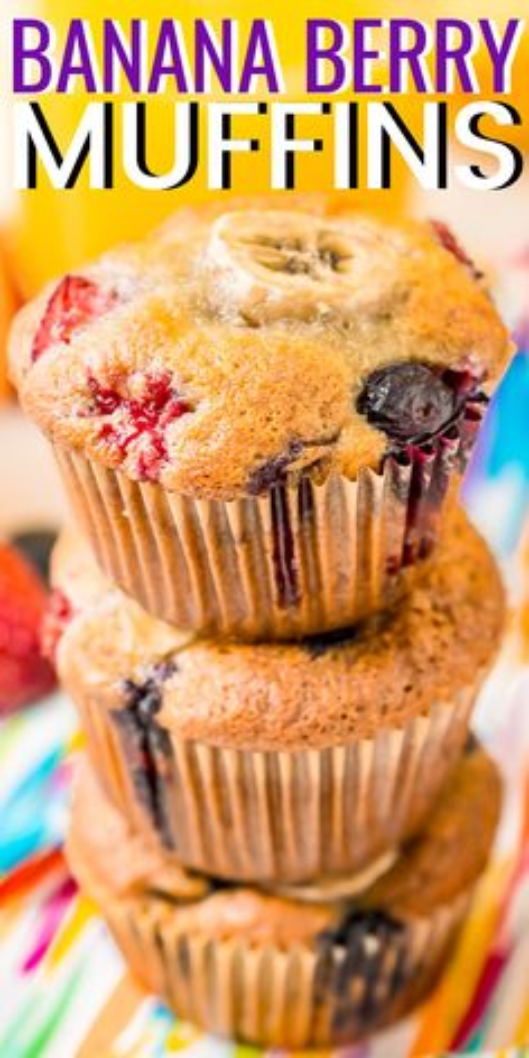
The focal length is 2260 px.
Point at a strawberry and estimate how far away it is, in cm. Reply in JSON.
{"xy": [70, 310], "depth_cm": 36.8}
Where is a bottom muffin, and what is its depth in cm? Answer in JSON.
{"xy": [292, 929], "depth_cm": 41.5}
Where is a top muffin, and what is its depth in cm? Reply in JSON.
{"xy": [258, 344], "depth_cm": 35.5}
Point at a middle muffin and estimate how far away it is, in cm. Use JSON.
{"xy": [281, 718], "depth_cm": 37.9}
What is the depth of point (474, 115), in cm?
38.4
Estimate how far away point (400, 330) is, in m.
0.36
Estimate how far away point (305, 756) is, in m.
0.38
